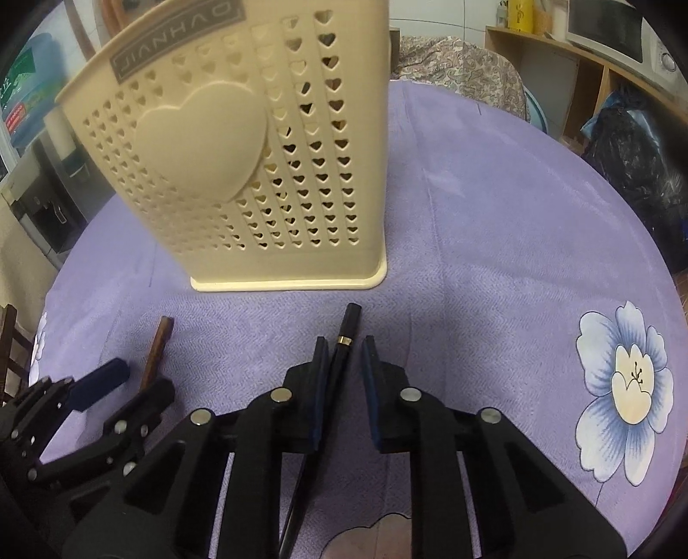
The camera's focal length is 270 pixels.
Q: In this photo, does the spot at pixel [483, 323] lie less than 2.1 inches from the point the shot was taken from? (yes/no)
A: no
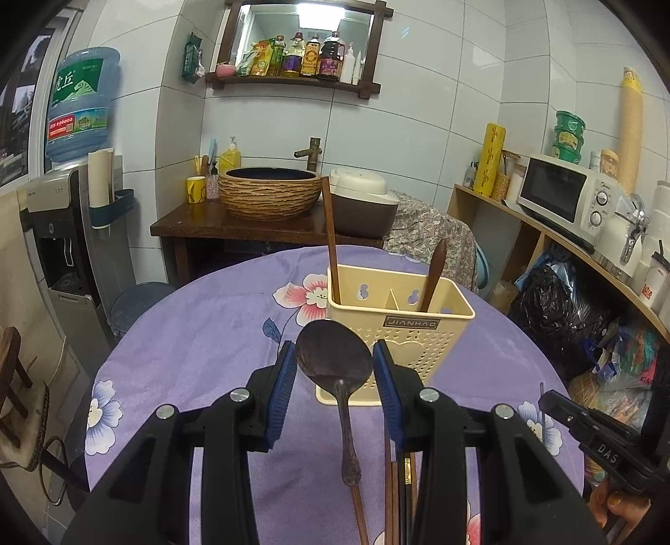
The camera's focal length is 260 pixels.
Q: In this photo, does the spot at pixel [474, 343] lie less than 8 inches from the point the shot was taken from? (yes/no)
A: no
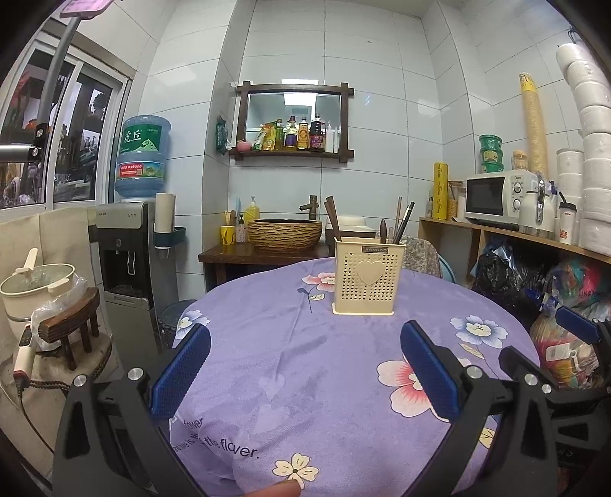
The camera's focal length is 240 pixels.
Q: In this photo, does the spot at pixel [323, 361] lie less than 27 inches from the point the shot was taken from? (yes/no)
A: yes
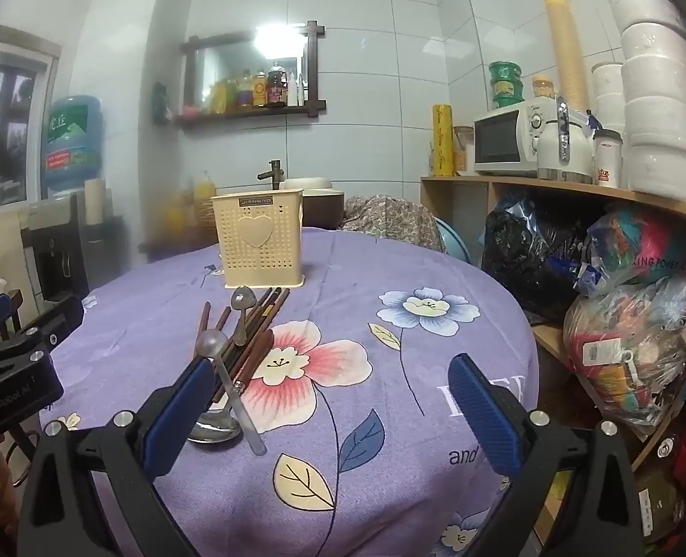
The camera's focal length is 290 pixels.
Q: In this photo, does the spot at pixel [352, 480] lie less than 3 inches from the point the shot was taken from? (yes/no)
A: no
